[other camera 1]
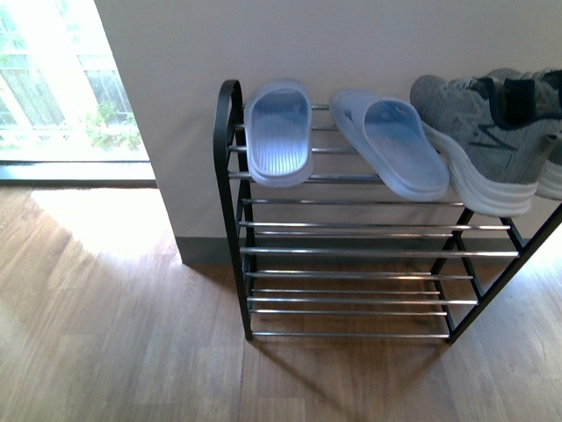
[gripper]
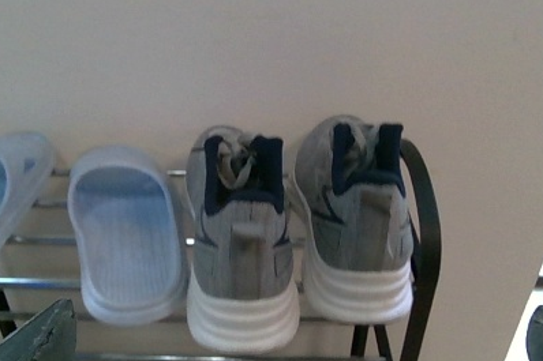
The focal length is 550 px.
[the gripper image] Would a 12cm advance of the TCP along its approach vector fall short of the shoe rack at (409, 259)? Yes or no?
yes
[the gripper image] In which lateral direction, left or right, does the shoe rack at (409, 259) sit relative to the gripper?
right
